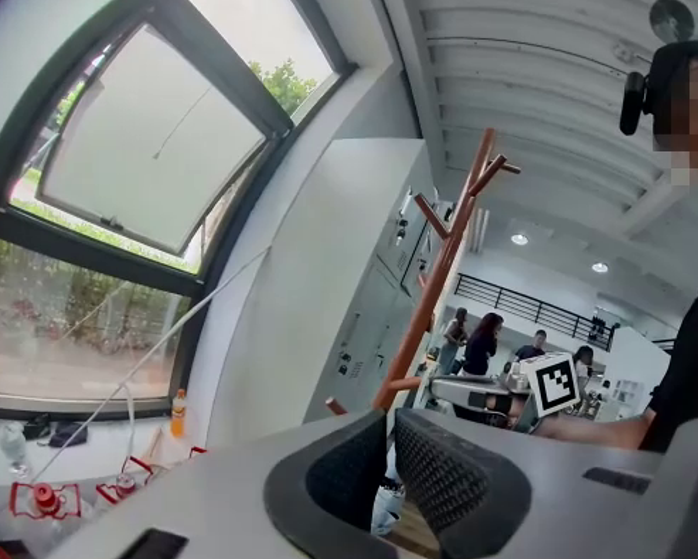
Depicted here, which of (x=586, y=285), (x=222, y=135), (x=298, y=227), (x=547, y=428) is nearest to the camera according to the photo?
(x=547, y=428)

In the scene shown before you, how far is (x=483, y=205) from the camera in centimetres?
194.6

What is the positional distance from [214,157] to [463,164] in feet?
7.20

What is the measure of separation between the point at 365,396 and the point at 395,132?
1672 mm

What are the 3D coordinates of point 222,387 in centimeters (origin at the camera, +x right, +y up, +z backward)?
(-52.1, -41.1, -75.5)

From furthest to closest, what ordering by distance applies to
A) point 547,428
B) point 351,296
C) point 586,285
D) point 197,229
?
point 586,285 → point 197,229 → point 351,296 → point 547,428

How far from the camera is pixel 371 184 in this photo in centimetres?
70.6

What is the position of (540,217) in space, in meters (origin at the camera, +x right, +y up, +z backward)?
(1.809, 0.678, -1.561)

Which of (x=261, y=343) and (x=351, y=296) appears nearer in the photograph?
(x=351, y=296)

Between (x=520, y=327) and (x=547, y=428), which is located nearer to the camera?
(x=547, y=428)

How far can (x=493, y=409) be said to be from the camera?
0.689 feet

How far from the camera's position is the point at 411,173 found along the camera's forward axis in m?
0.67

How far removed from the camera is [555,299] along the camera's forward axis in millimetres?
4217

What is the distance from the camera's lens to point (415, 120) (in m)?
1.51

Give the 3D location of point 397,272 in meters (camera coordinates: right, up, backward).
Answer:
(0.187, 0.030, -0.824)

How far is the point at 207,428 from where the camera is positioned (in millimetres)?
746

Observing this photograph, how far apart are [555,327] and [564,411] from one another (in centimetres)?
709.4

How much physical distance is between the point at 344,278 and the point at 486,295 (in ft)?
21.00

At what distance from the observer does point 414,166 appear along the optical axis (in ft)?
2.20

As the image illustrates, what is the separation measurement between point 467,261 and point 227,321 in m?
6.56

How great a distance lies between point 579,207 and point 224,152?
2744mm

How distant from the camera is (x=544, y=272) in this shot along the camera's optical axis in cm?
455.2

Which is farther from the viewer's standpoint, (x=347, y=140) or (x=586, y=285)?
(x=586, y=285)
